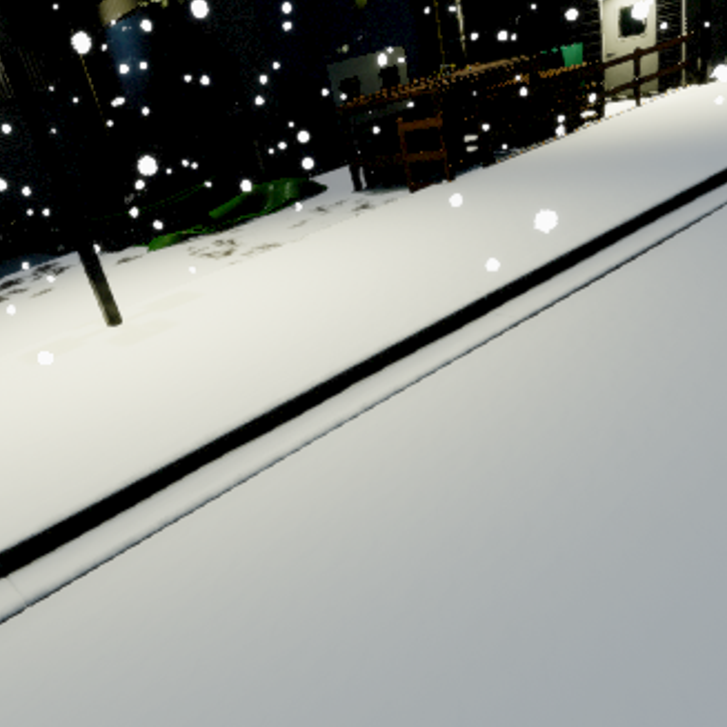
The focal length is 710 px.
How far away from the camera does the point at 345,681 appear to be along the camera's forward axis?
3.23 meters

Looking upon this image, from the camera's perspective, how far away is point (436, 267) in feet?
28.3

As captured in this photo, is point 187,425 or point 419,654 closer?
point 419,654

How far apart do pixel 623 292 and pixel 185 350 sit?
15.1 feet

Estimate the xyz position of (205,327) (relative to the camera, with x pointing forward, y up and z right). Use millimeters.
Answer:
(8465, 382, -1872)

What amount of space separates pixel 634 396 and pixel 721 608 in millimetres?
2230

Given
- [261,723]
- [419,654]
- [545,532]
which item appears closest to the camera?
[261,723]

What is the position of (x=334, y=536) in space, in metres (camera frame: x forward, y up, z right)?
(4.36, -1.10, -0.18)

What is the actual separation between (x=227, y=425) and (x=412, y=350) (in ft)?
6.64

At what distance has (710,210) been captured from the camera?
9101 millimetres

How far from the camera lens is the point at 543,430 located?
506 cm

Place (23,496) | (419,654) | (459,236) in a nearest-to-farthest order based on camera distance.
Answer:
(419,654) < (23,496) < (459,236)

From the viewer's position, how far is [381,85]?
22.1m

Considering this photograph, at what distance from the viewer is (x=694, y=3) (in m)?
18.0

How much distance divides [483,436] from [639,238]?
14.8 feet

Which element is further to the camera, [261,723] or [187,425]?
[187,425]

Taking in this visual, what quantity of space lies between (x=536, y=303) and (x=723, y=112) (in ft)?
30.0

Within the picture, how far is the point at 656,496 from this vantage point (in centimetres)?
408

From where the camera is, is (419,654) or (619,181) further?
(619,181)

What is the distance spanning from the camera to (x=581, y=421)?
506 cm

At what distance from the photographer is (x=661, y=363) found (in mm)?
5645

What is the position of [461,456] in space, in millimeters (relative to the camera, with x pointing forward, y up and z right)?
(4950, -671, 679)

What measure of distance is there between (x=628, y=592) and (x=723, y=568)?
1.58 feet
